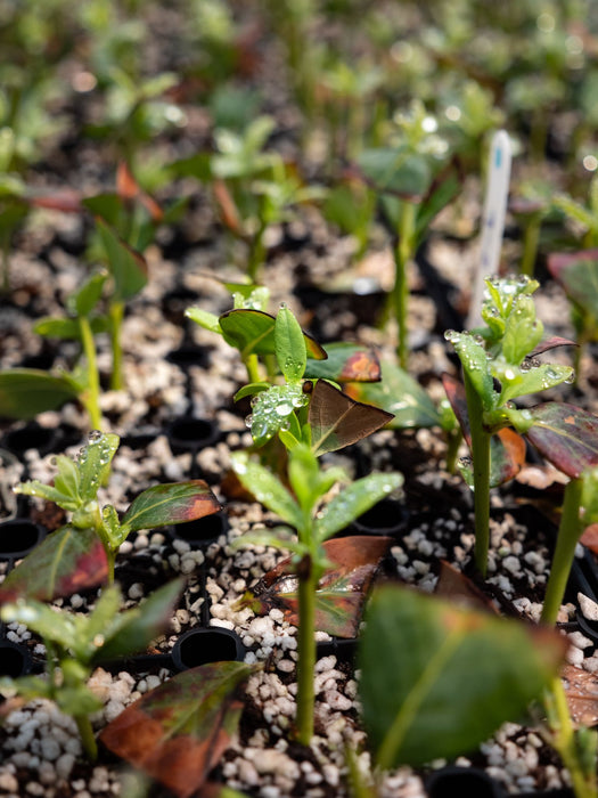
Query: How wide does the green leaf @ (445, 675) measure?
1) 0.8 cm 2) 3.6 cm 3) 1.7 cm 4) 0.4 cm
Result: 2
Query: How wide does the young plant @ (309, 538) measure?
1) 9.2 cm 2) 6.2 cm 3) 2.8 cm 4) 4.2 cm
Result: 4
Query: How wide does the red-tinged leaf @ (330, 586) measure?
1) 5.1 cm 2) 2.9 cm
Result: 2
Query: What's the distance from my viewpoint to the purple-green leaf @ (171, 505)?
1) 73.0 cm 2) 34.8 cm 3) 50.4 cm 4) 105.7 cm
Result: 2
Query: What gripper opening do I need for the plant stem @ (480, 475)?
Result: 0.4 cm
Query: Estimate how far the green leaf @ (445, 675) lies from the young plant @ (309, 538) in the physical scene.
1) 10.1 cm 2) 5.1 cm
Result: 2
